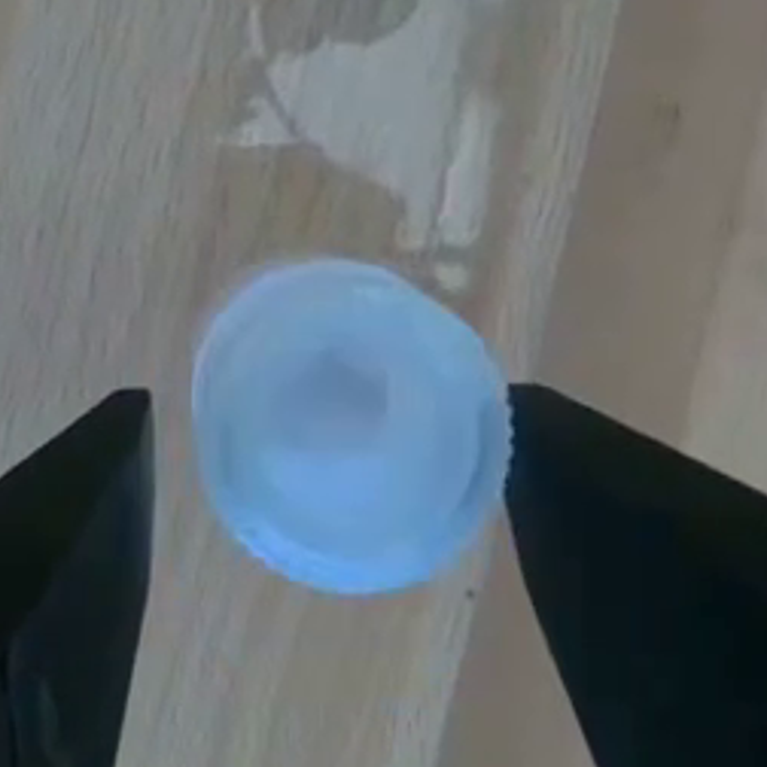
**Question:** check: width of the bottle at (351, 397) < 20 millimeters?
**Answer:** No

